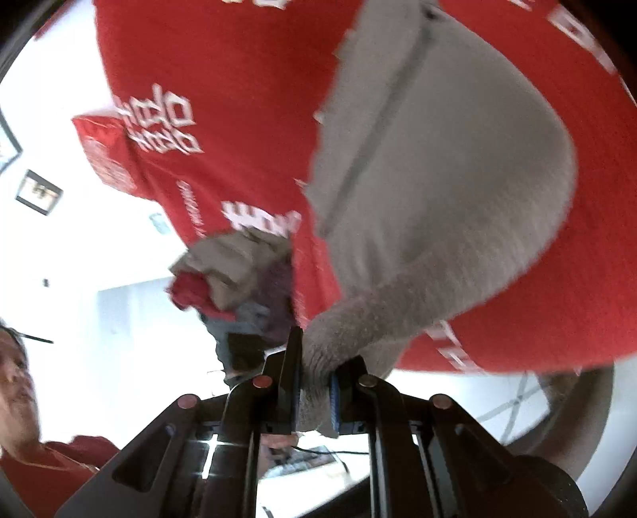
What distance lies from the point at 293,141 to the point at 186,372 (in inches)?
93.35

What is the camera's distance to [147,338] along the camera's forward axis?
208.2cm

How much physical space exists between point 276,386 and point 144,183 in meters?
0.90

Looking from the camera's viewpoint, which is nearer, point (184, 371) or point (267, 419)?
point (267, 419)

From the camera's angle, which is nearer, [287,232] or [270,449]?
[270,449]

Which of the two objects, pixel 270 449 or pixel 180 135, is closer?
pixel 270 449

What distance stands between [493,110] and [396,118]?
113 mm

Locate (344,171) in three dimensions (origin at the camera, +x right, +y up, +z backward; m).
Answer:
(0.044, 0.142, -0.328)

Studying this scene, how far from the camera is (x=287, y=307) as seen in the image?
998 millimetres

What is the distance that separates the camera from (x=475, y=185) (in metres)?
0.12

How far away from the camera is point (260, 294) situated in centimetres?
98.0

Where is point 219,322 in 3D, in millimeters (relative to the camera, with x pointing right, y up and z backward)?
(-398, -219, -964)

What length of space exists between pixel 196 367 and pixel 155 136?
2.22 meters

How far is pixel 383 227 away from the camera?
0.824 feet

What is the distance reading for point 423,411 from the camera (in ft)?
0.21

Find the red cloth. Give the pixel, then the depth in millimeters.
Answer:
(223, 80), 351 millimeters

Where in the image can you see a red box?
[104,151]

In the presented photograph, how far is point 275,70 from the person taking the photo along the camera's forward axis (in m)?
0.33

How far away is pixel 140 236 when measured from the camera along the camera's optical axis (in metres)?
1.25
